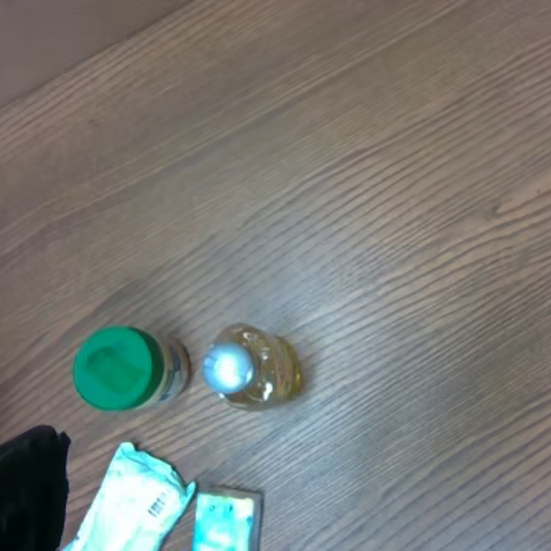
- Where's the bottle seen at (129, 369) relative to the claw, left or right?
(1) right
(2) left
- (2) left
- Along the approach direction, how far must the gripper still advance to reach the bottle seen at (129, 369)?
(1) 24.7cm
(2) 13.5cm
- (1) 24.7cm
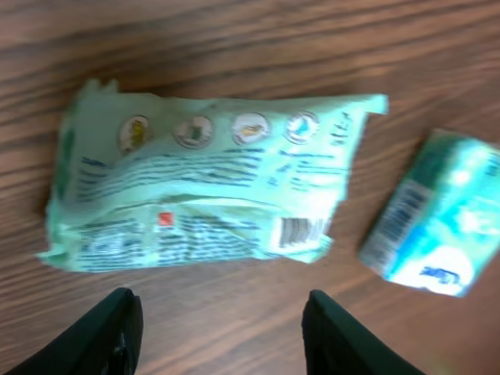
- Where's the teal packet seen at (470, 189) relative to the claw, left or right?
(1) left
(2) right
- (2) right
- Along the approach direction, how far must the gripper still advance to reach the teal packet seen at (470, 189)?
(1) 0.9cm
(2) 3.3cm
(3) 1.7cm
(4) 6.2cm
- (4) 6.2cm
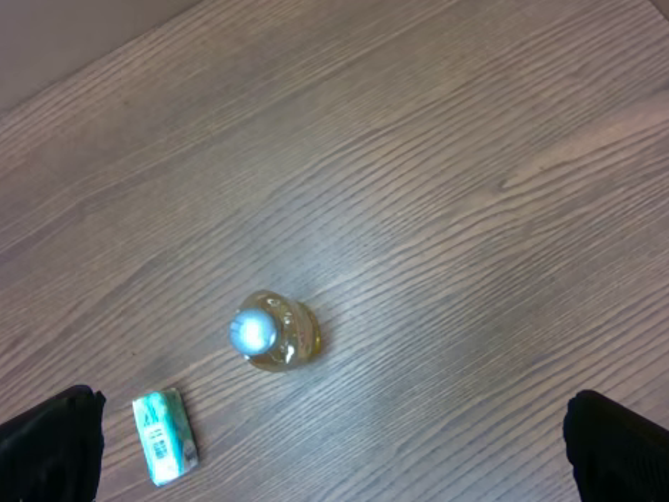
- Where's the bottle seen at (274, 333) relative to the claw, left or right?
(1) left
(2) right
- (1) left
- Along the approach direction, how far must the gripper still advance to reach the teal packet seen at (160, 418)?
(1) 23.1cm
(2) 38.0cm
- (1) 23.1cm
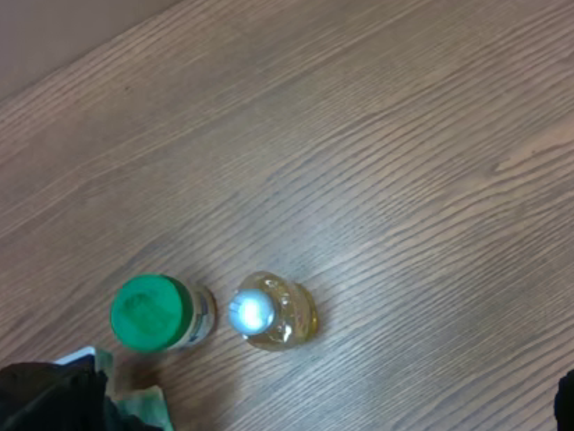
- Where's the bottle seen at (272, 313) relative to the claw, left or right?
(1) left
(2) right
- (1) left
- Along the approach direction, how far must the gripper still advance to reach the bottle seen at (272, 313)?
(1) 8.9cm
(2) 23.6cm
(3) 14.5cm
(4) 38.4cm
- (2) 23.6cm
